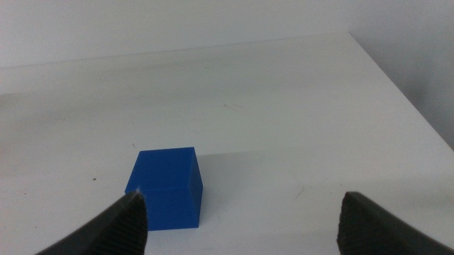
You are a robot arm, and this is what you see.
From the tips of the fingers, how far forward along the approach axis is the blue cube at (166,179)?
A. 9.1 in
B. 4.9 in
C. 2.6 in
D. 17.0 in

B

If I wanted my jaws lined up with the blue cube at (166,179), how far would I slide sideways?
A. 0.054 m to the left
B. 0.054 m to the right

A

